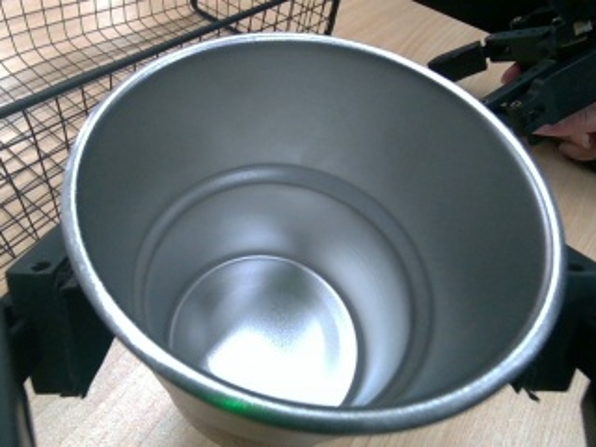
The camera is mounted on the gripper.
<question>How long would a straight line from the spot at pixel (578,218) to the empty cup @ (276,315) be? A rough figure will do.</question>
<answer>Between the spot at pixel (578,218) and the empty cup @ (276,315), the distance is 0.25 meters.</answer>
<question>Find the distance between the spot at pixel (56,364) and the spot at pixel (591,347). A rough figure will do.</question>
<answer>Measured point to point, the spot at pixel (56,364) and the spot at pixel (591,347) are 0.09 meters apart.</answer>
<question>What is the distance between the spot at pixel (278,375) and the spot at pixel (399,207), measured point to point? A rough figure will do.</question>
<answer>The segment joining the spot at pixel (278,375) and the spot at pixel (399,207) has a length of 0.05 meters.</answer>
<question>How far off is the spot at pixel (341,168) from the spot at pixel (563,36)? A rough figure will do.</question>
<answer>The distance from the spot at pixel (563,36) to the spot at pixel (341,168) is 0.24 meters.</answer>
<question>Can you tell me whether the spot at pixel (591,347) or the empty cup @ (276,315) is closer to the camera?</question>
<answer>In the depth comparison of the spot at pixel (591,347) and the empty cup @ (276,315), the closer one is the spot at pixel (591,347).</answer>
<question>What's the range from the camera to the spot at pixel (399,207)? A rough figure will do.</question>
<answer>The camera depth at the spot at pixel (399,207) is 0.10 meters.</answer>
